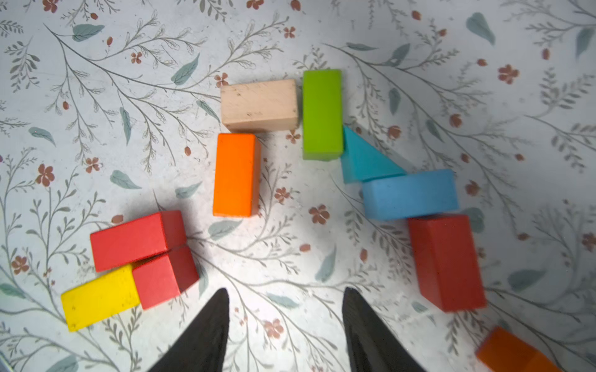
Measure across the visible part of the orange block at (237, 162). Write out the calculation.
True size ≈ 5.9 cm
Edge pixels: (235, 217), (239, 133)
Apparent size = √((239 − 235)² + (217 − 133)²) = 84 px
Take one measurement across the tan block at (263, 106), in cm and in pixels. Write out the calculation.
True size ≈ 6.0 cm
Edge pixels: (220, 110), (298, 104)
Apparent size = √((298 − 220)² + (110 − 104)²) = 78 px
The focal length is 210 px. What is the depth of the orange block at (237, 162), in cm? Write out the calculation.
Distance from the camera = focal length × true size / apparent size = 210 × 5.9 / 84 = 14.8 cm
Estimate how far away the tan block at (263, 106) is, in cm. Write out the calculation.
Distance from the camera = focal length × true size / apparent size = 210 × 6.0 / 78 = 16.2 cm
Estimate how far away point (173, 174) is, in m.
0.188
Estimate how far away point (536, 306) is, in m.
0.167
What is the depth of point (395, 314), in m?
0.170
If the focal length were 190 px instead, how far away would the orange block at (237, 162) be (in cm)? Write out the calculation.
Distance from the camera = focal length × true size / apparent size = 190 × 5.9 / 84 = 13.3 cm
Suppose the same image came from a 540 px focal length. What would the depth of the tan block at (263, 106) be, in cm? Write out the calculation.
Distance from the camera = focal length × true size / apparent size = 540 × 6.0 / 78 = 41.5 cm
